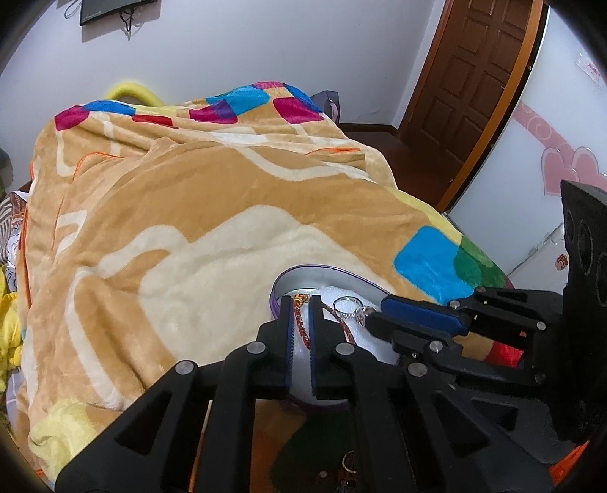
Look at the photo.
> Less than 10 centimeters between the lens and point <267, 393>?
yes
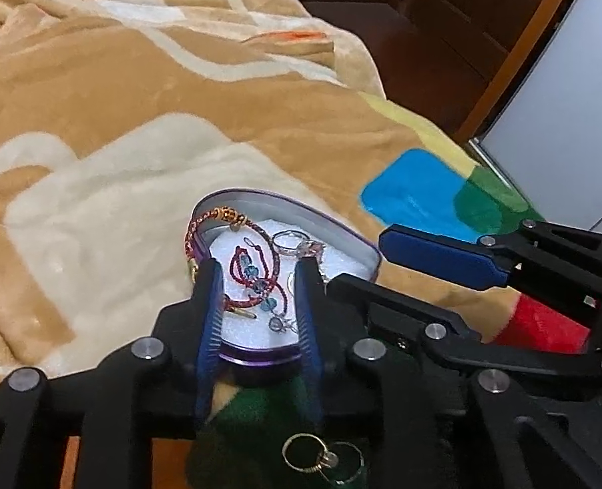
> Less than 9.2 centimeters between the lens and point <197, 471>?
no
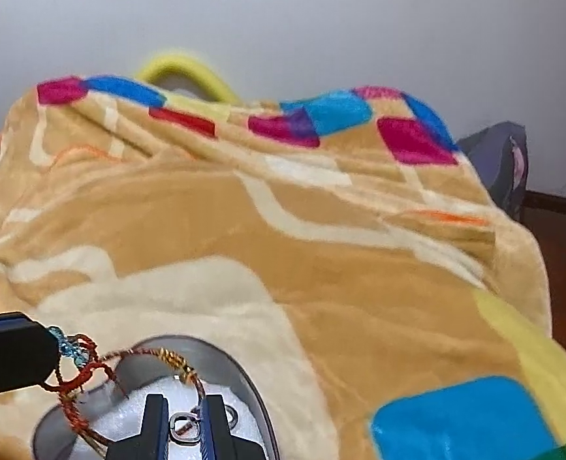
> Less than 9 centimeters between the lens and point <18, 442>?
no
